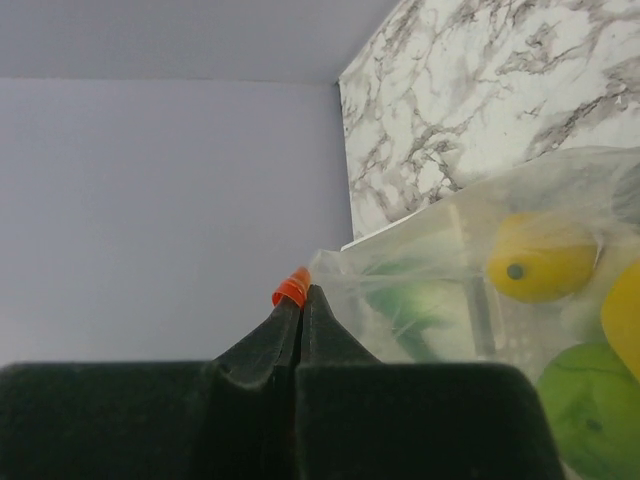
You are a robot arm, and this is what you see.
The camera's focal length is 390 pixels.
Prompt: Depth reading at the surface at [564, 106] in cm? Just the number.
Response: 33.8

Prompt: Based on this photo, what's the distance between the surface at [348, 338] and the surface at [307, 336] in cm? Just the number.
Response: 1.0

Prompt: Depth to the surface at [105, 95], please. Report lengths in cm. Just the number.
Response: 69.8

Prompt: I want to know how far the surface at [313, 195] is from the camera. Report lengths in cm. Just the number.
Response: 81.7

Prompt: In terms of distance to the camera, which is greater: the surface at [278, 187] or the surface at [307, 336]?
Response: surface at [278, 187]

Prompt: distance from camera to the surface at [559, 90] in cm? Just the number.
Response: 34.1

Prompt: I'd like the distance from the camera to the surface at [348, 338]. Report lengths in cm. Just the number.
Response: 9.2

